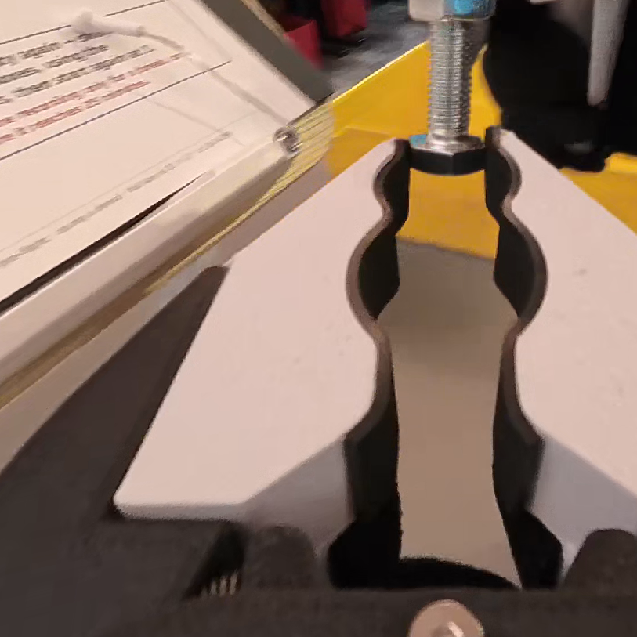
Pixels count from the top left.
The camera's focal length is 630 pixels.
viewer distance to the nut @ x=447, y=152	0.128 meters
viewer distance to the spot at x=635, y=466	0.064 meters
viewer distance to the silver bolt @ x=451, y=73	0.123 meters
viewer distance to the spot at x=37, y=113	0.235 meters
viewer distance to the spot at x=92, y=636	0.064 meters
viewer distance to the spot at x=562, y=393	0.073 meters
